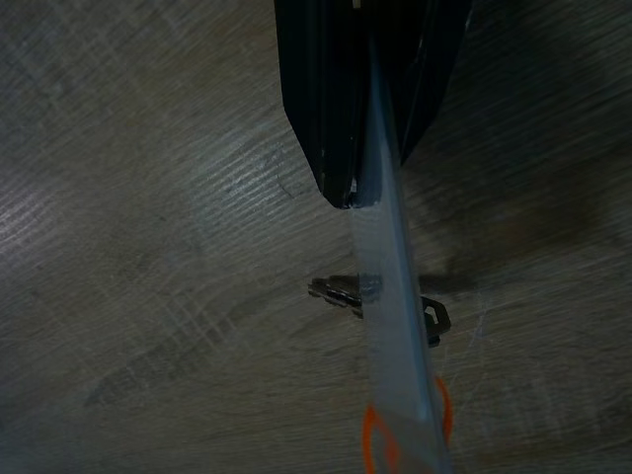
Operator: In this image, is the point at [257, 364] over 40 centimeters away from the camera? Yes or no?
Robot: No
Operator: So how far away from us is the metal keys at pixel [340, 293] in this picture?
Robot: Roughly 17.5 centimeters
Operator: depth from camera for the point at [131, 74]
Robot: Roughly 15.7 centimeters
